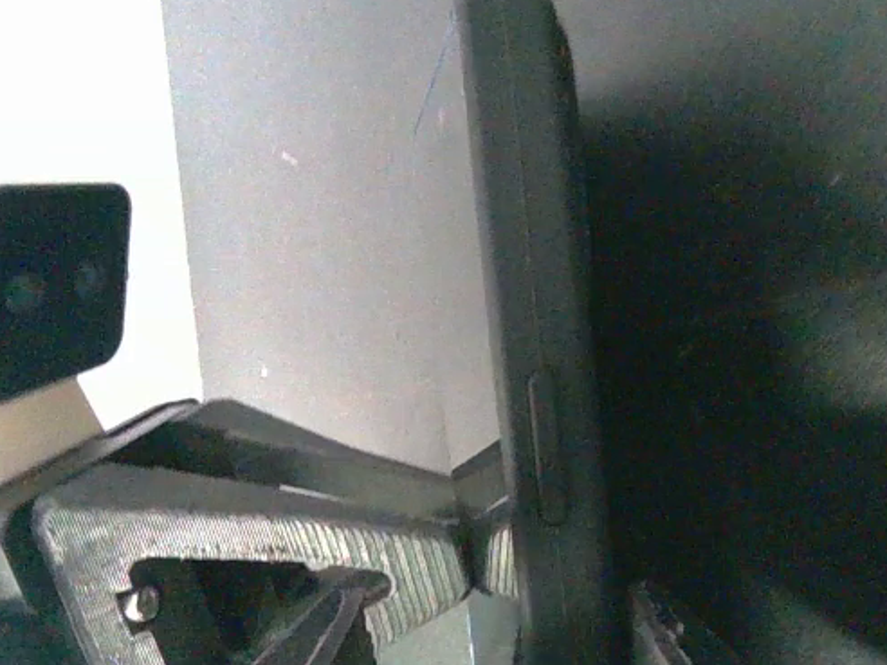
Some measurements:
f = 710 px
* **Up/down (gripper camera) from the gripper axis to the black phone case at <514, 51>:** Up.
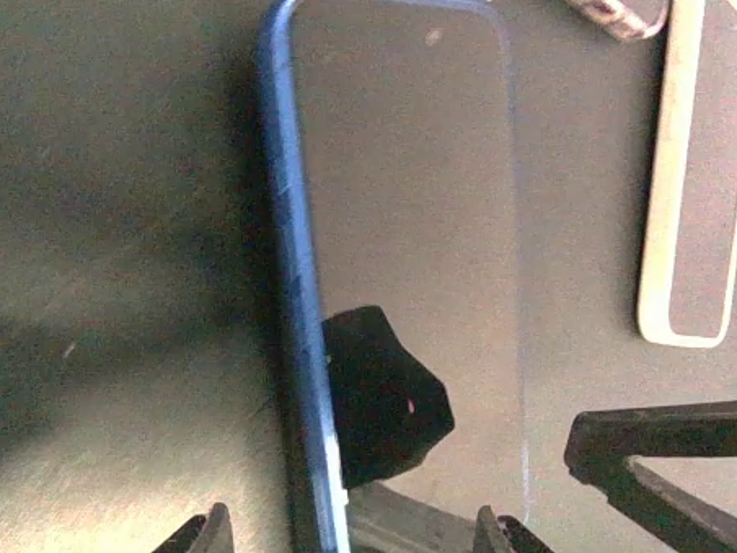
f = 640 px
* **Up/down (gripper camera) from the gripper axis to the phone at <388, 123>:** Up.
